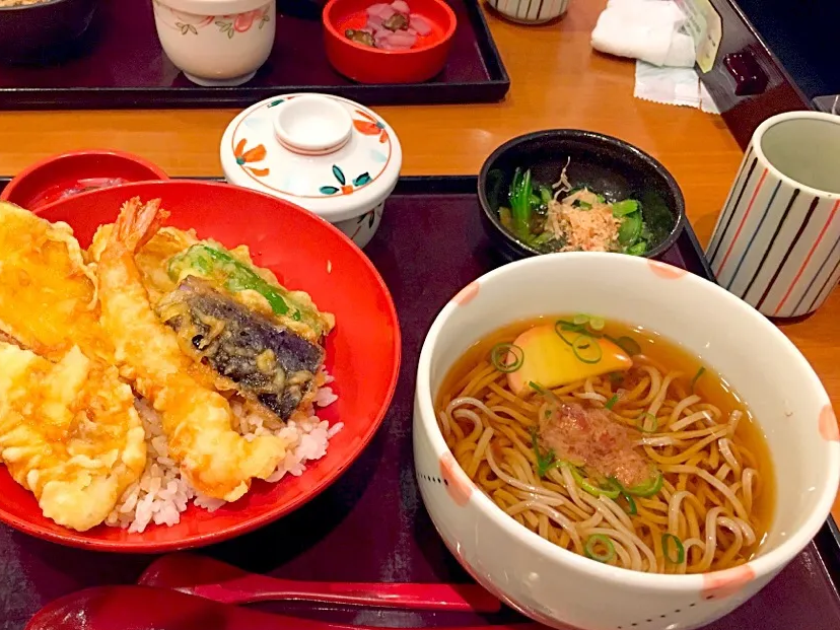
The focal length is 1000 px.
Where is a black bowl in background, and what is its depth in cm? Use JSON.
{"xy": [583, 170], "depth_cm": 48.6}
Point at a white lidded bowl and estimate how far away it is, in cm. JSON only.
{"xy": [316, 158], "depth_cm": 44.7}
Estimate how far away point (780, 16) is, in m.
0.561
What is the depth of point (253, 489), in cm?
36.9
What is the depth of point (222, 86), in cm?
55.4
